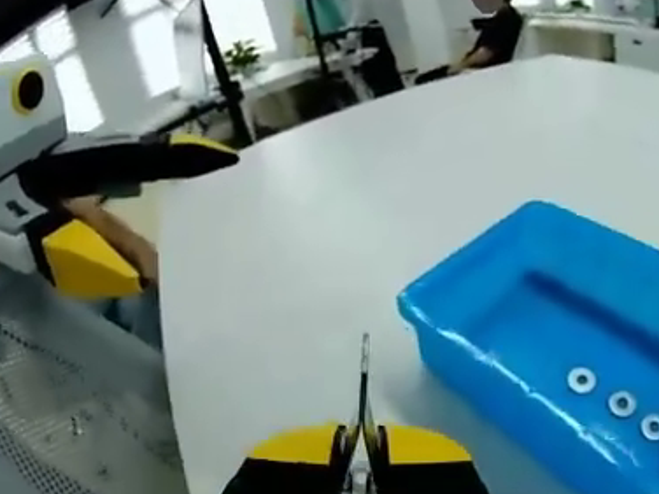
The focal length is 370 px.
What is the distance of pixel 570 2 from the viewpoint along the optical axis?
11.530ft

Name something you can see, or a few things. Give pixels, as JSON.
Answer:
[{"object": "tweezers", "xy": [365, 389]}]

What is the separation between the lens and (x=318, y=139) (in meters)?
0.623

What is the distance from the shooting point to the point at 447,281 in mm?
188

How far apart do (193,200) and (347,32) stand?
1519mm

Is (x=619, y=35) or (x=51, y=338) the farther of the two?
(x=619, y=35)

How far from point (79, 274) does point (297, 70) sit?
7.148ft

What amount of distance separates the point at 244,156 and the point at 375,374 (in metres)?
0.552

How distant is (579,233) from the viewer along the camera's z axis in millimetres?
184

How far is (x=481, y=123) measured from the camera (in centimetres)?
49.8

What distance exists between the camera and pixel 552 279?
0.696 ft

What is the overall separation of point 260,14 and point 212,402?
4.412m

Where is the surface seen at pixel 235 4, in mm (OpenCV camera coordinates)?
(-1110, -2722, 3440)

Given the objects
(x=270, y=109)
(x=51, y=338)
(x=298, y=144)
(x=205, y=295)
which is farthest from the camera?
(x=270, y=109)

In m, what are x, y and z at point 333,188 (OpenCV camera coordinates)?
(0.005, -0.069, 0.436)

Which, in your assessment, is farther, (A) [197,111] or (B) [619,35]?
(B) [619,35]

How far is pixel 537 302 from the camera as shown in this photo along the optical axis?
0.209 m

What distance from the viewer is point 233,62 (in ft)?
9.126
